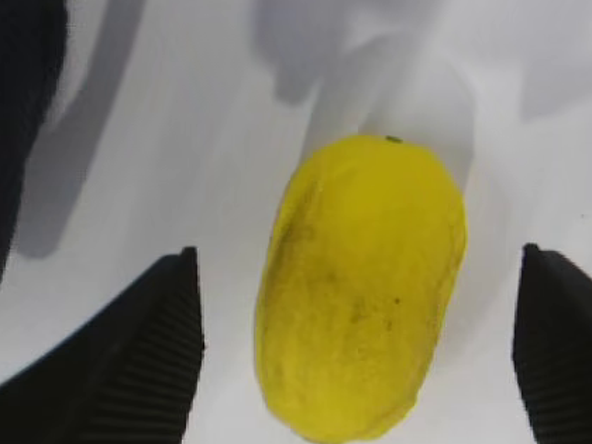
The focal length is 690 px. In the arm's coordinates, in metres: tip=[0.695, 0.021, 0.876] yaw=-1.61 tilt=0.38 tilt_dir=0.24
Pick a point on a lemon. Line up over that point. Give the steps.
Lemon: pixel (361, 288)
Where the gripper would land: (362, 275)
Offset right in the picture ≈ -0.001 m
Offset up in the picture ≈ -0.002 m
Picture right, in the arm's axes = (cos(yaw), sin(yaw)) = (cos(-1.61), sin(-1.61)) = (-0.039, -0.999)
Picture up, in the arm's axes = (-sin(yaw), cos(yaw)) = (0.999, -0.039)
Move = offset right × picture right + offset up × picture up = -0.001 × (-0.039, -0.999) + (-0.002) × (0.999, -0.039) = (-0.002, 0.001) m
New position = tip + move = (0.695, 0.021) + (-0.002, 0.001) = (0.693, 0.022) m
Length of the move = √((-0.002)² + 0.001²) = 0.002 m
Already lined up (within 0.02 m)? 0.002 < 0.02, so yes
